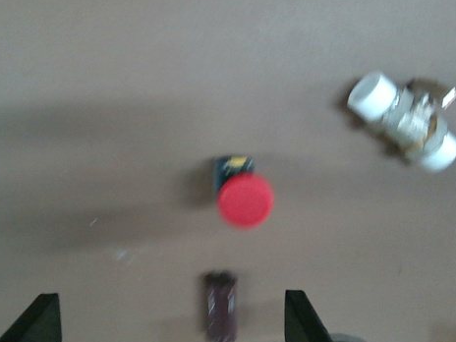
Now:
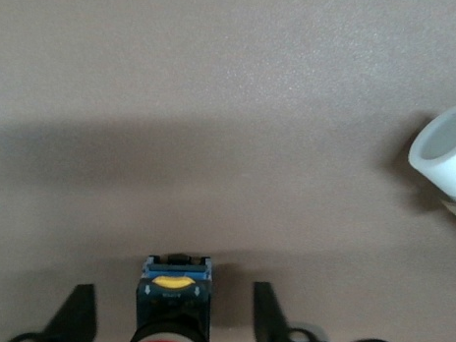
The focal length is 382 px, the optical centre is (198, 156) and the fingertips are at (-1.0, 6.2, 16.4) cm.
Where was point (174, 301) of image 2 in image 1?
[238, 171]
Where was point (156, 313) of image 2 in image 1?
[229, 177]
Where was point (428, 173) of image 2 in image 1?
[355, 109]
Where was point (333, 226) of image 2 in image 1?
[310, 140]
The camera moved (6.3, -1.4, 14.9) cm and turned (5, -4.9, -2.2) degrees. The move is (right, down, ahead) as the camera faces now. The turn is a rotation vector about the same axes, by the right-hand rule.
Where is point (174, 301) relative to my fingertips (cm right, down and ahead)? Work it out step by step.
In image 1: (238, 171)
Lens distortion: small
Corrected for the turn = (238, 171) rotated by (-5, 4.9, 2.2) degrees = (271, 207)
Shift in x = 271 - 174 = 97 px
Pixels from centre = 271 - 198 = 73 px
Depth = (focal length · move right - pixels from centre · move ahead) / shift = (382 · 6.3 - 73 · 14.9) / 97 = (2406.6 - 1087.7) / 97 = 1318.9 / 97 = 13.6 cm
Right of the camera = (x - centre x) · depth / focal length = (174 - 198) · 13.6 / 382 = -0.9 cm
Down from the camera = (y - centre y) · depth / focal length = (301 - 156) · 13.6 / 382 = 5.2 cm
From the fingertips = (right, down, depth) - fingertips = (-0.9, 5.2, 13.6) - (-1.0, 6.2, 16.4) = (0.1, -1.0, -2.8) cm
Between the fingers? maybe
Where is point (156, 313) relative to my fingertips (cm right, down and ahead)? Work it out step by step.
In image 1: (229, 177)
Lens distortion: small
Corrected for the turn = (229, 177) rotated by (-5, 4.9, 2.2) degrees = (261, 213)
Shift in x = 261 - 156 = 105 px
Pixels from centre = 261 - 198 = 63 px
Depth = (focal length · move right - pixels from centre · move ahead) / shift = (382 · 6.3 - 63 · 14.9) / 105 = (2406.6 - 938.7) / 105 = 1467.9 / 105 = 14.0 cm
Right of the camera = (x - centre x) · depth / focal length = (156 - 198) · 14.0 / 382 = -1.5 cm
Down from the camera = (y - centre y) · depth / focal length = (313 - 156) · 14.0 / 382 = 5.8 cm
From the fingertips = (right, down, depth) - fingertips = (-1.5, 5.8, 14.0) - (-1.0, 6.2, 16.4) = (-0.5, -0.4, -2.4) cm
Between the fingers? yes
